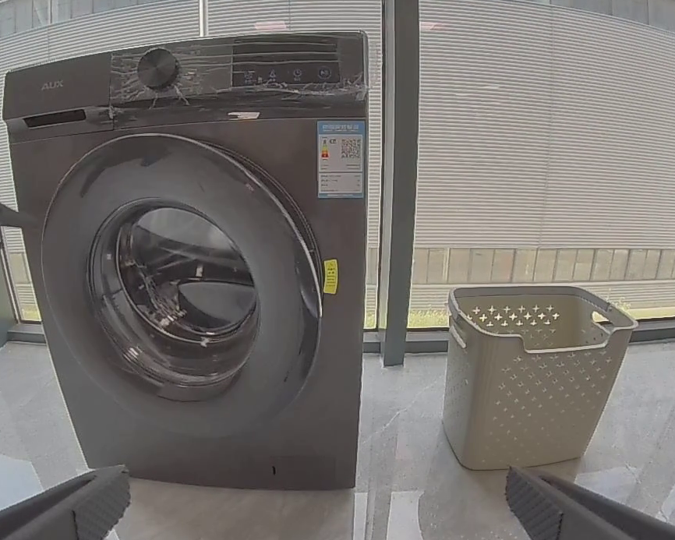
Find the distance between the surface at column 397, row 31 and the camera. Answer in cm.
95.1 centimetres

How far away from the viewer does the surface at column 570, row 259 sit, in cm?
129.1 centimetres

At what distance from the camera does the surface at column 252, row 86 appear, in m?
0.513 metres

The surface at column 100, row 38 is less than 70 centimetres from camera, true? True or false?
false

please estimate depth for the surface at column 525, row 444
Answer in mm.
789 millimetres

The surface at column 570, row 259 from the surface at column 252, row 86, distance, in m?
1.220 metres

